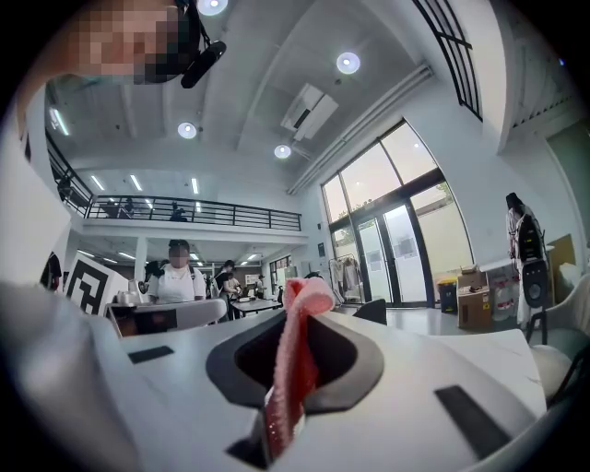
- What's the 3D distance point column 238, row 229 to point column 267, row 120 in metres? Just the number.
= 3.83
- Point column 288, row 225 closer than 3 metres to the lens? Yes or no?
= no
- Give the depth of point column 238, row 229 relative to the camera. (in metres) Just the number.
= 4.13
